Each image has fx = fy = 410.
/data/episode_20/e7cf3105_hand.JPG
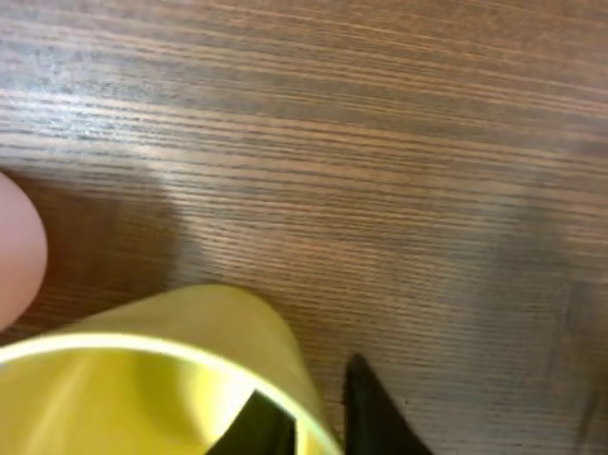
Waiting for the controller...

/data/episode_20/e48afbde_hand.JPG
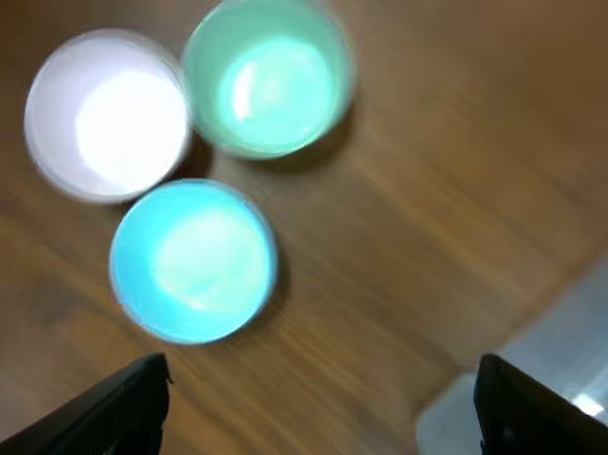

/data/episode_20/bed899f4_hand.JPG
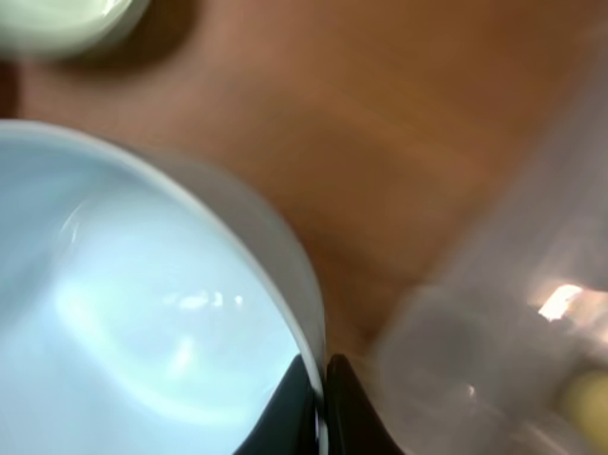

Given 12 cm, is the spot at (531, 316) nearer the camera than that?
no
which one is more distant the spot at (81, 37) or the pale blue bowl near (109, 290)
the spot at (81, 37)
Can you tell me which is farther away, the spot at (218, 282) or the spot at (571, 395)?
the spot at (571, 395)
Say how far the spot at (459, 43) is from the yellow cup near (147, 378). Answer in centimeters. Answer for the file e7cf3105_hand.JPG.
about 15.7 cm
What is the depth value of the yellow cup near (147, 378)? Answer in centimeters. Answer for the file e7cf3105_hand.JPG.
about 13.7 cm
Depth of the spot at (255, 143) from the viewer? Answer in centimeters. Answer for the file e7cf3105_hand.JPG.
about 14.1 cm
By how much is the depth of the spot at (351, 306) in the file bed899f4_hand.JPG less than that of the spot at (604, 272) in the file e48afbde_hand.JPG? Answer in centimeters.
6.1 cm
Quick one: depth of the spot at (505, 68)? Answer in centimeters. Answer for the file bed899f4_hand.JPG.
about 25.6 cm
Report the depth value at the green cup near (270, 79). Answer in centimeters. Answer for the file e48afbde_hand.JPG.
about 34.4 cm
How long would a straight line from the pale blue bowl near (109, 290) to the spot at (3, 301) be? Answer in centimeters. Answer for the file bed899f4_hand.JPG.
about 3.0 cm
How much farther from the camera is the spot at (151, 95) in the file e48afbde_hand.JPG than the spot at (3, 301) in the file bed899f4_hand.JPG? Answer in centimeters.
22.2 cm
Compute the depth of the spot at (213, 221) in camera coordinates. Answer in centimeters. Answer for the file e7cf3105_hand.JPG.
about 14.1 cm
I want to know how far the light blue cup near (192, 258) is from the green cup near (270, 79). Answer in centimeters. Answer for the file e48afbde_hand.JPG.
about 16.4 cm
